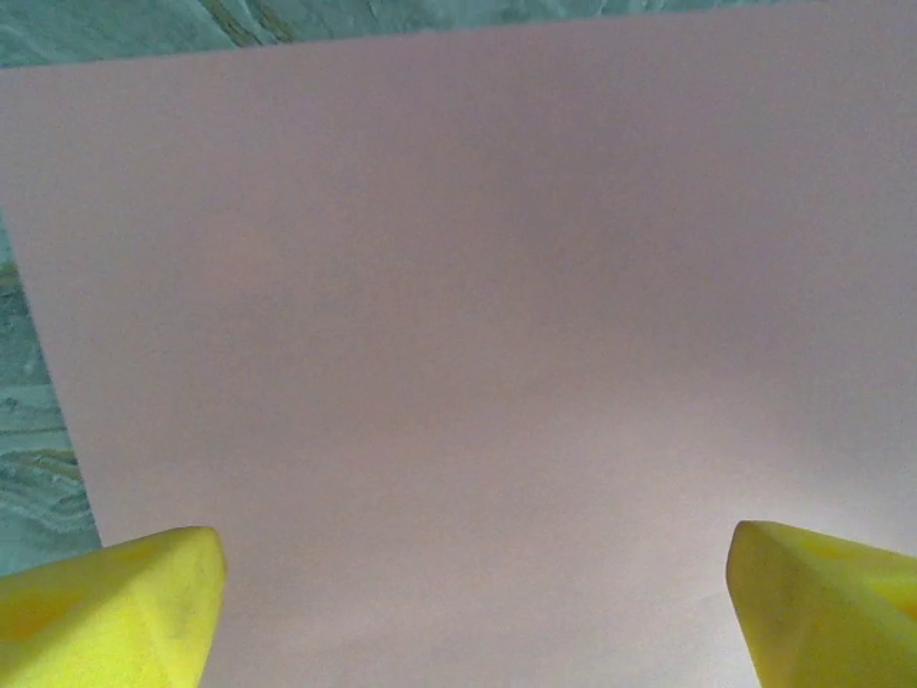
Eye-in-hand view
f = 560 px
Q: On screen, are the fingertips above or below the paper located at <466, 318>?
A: Below
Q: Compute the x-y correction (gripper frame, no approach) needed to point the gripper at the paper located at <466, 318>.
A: Left by 0.1 inches / up by 1.1 inches
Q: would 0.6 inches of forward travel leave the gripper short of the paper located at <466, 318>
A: Yep
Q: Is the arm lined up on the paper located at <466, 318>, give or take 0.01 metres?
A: Nope
